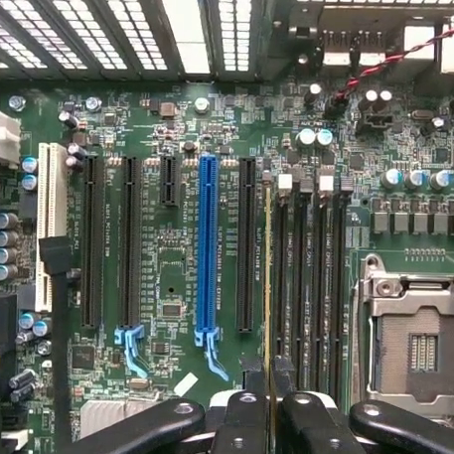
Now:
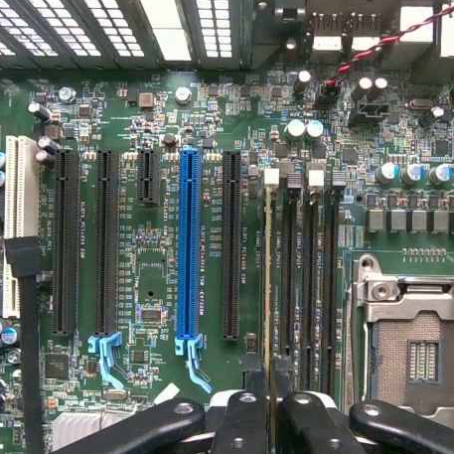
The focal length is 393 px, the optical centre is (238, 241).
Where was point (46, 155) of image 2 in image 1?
[75, 161]
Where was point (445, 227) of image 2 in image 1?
[444, 229]
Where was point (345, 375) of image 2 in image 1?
[351, 365]
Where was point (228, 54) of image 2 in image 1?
[245, 68]
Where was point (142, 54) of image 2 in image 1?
[165, 67]
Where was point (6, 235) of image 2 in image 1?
[39, 235]
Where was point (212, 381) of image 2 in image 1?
[228, 371]
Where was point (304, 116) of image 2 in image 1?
[314, 125]
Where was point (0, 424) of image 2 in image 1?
[30, 411]
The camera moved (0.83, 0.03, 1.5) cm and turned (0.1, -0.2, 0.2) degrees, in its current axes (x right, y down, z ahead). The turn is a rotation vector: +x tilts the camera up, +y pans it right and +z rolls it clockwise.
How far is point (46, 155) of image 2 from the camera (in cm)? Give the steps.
In image 1: (75, 161)
Lens distortion: small
Without the rotation = (75, 161) rotated by (-0.1, 0.2, -0.2) degrees = (76, 162)
Shift in x = 76 - 46 = 30 px
Pixels from centre = 76 - 238 = -162 px
Depth = (focal length · move right - pixels from centre · move ahead) / shift = (393 · 0.83 - (-162) · 1.5) / 30 = (326.19 - (-243)) / 30 = 569.19 / 30 = 19.0 cm
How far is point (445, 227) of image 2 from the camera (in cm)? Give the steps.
In image 1: (444, 229)
Lens distortion: small
Without the rotation = (444, 229) rotated by (-0.1, 0.2, -0.2) degrees = (446, 229)
Shift in y = 229 - 227 = 2 px, too small to triangulate
Estimated depth ≈ 18.7 cm
